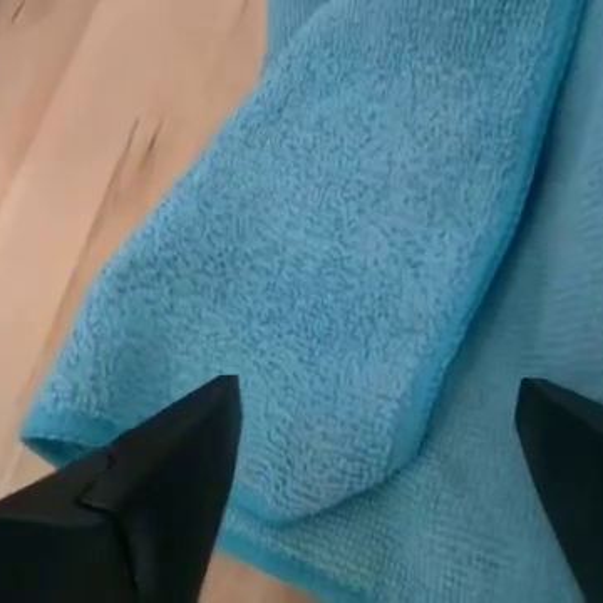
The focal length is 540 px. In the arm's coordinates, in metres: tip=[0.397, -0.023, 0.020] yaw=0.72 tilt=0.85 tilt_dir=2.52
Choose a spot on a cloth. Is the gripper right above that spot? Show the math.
Cloth: at (421, 528)
Spot straight below the gripper: (403, 428)
Error right in the image ~ 0.002 m
Error up in the image ~ -0.022 m
Image right, in the arm's axes = (cos(yaw), sin(yaw)) = (cos(0.72), sin(0.72)) = (0.752, 0.659)
Image up, in the arm's axes = (-sin(yaw), cos(yaw)) = (-0.659, 0.752)
Move = error right * image right + error up * image up = 0.002 * (0.752, 0.659) + (-0.022) * (-0.659, 0.752) = (0.016, -0.015) m
Goal = tip + move = (0.397, -0.023) + (0.016, -0.015) = (0.413, -0.038) m
Length of the move = sqrt(0.016**2 + (-0.015)**2) = 0.022 m
Lined up (within 0.02 m)? 0.022 >= 0.02, so no
